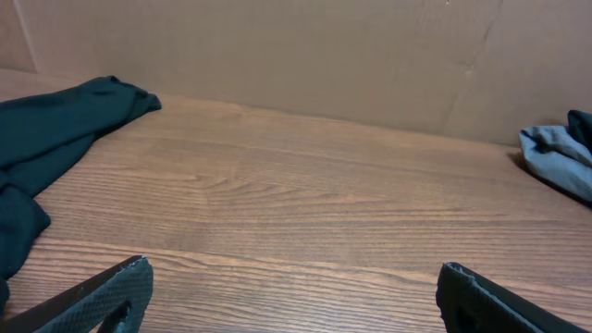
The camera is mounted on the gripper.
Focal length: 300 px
Input: I need to line up with the black garment at pixel x=52, y=123. How far sideways? (Unit: metres) Tell me briefly.
Output: Best guess: 0.313 meters left.
Input: Let me know the depth of the black garment at pixel x=52, y=123. (Unit: metres) Answer in a sentence.
Output: Its depth is about 0.380 meters.
